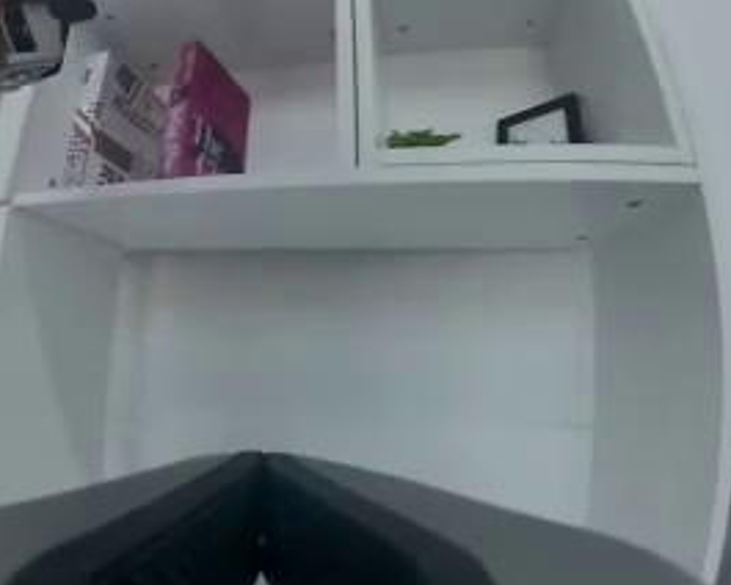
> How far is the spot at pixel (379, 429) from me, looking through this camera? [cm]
55.1
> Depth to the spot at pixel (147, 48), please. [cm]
52.7
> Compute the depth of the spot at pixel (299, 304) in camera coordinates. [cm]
58.0
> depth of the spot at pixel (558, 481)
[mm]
518
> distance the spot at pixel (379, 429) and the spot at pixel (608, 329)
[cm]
30.8
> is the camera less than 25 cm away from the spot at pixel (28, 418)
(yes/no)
no
